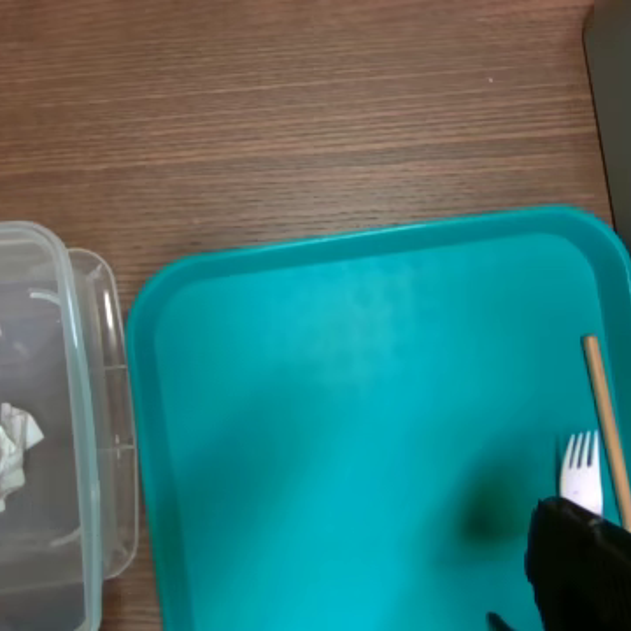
Q1. The white fork seen at 579,484 is on the left or the right of the end effector?
A1. right

Q2. Along the gripper's axis, how far is the white fork seen at 579,484 ahead of the jaws?
A2. 7.4 inches

Q3. lateral offset of the teal tray seen at 365,395 from the end effector's fingertips.
A3. right 2.5 inches

